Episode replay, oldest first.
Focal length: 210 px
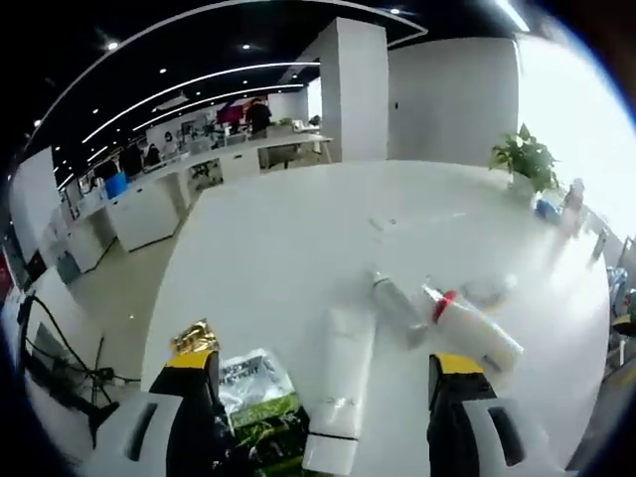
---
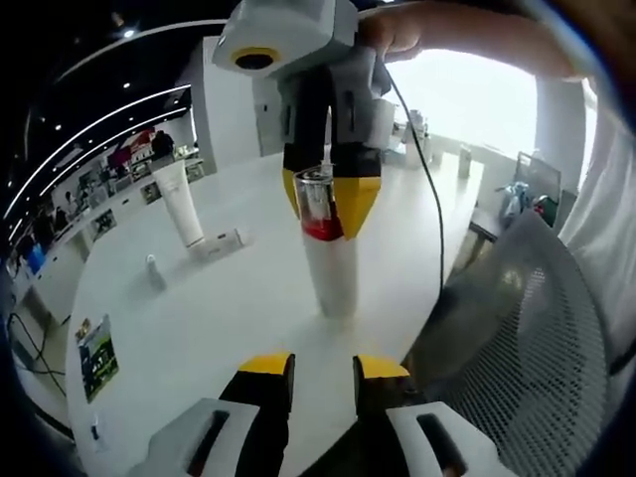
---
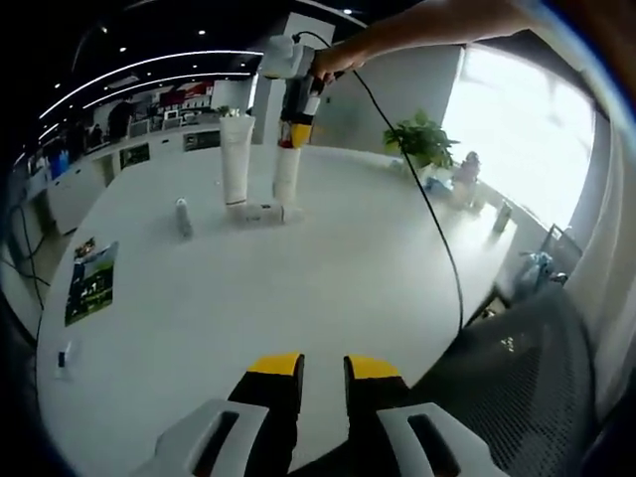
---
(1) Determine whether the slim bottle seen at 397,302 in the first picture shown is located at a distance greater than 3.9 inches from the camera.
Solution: yes
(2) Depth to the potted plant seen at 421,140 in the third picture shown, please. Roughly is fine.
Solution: 31 inches
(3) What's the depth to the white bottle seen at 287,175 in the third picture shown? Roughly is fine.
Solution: 14 inches
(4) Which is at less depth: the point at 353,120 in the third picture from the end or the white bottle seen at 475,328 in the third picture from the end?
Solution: the white bottle seen at 475,328 in the third picture from the end
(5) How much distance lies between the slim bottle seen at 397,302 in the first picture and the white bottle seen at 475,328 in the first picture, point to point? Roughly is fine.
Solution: 4 inches
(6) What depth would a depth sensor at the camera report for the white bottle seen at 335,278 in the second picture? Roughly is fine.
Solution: 7 inches
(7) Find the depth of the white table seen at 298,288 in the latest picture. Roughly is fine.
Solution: 10 inches
